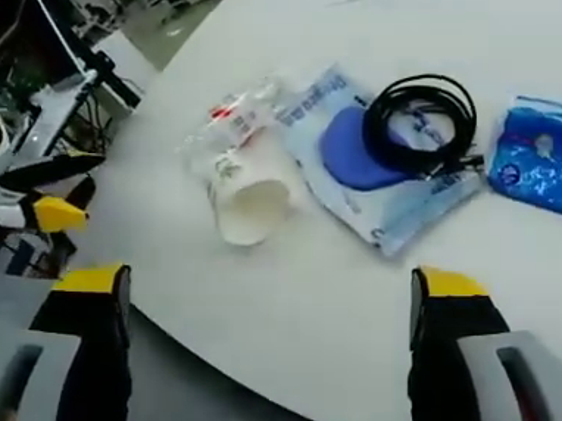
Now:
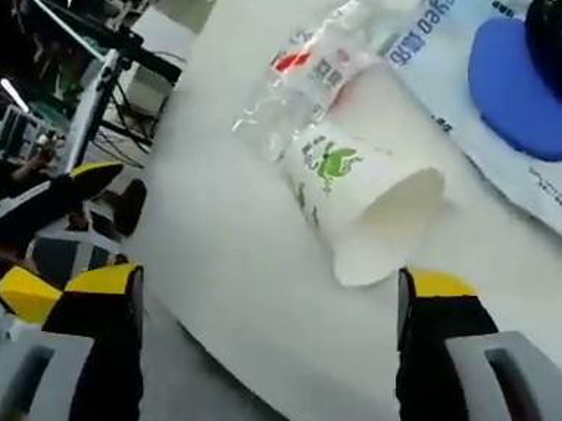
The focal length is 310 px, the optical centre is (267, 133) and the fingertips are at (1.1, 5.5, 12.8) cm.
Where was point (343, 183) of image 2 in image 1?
[229, 182]
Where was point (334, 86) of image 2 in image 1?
[245, 133]
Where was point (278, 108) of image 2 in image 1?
[208, 142]
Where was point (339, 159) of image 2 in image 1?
[231, 169]
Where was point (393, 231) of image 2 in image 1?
[258, 214]
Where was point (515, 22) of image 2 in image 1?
[362, 110]
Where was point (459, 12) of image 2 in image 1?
[331, 99]
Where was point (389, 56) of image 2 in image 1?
[281, 120]
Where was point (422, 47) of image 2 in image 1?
[303, 117]
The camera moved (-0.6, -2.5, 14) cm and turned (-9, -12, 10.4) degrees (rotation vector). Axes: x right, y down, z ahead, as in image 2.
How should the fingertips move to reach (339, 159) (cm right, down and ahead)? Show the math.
Same point in image 1: (231, 169)
Lens distortion: small
Corrected for the turn = (231, 169) rotated by (9, 12, -10.4) degrees = (299, 120)
Shift in x = 299 - 339 = -40 px
Pixels from centre = 299 - 267 = 32 px
Depth = (focal length * move right - pixels from centre * move ahead) / shift = (310 * (-0.6) - 32 * 14) / (-40) = (-186 - 448) / (-40) = -634 / (-40) = 15.8 cm
Right of the camera: about 3.8 cm
Down from the camera: about 1.4 cm
From the fingertips = (right, down, depth) - fingertips = (3.8, 1.4, 15.8) - (1.1, 5.5, 12.8) = (2.7, -4.1, 3.0) cm
Between the fingers? no
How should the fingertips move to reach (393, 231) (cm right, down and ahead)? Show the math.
Same point in image 1: (258, 214)
Lens distortion: too large to triangulate
Depth by eye: about 15.0 cm
Right of the camera: about 6.8 cm
Down from the camera: about 5.2 cm
From the fingertips = (right, down, depth) - fingertips = (6.8, 5.2, 15.0) - (1.1, 5.5, 12.8) = (5.7, -0.3, 2.2) cm
Between the fingers? no
